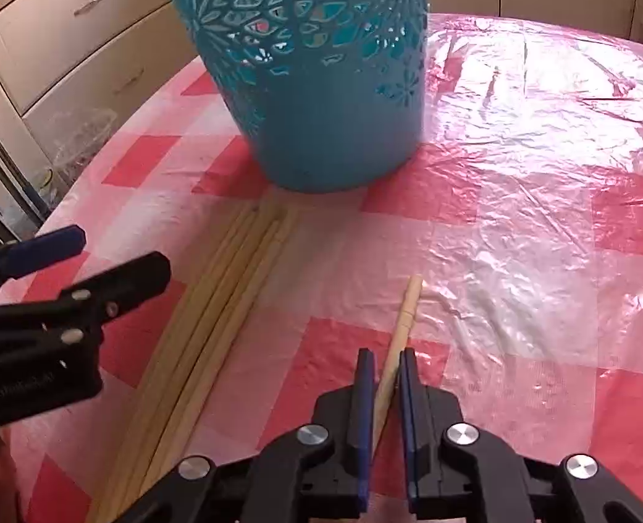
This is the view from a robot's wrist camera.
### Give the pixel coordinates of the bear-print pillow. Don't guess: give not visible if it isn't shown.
not visible

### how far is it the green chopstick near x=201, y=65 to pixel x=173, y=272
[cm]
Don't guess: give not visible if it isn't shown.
not visible

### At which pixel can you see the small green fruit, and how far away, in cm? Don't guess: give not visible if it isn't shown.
not visible

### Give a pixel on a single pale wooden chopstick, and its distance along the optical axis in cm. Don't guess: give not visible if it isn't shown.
x=404, y=311, 14.2 cm

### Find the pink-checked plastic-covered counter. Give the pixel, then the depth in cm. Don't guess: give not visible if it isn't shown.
x=605, y=238, 13.2 cm

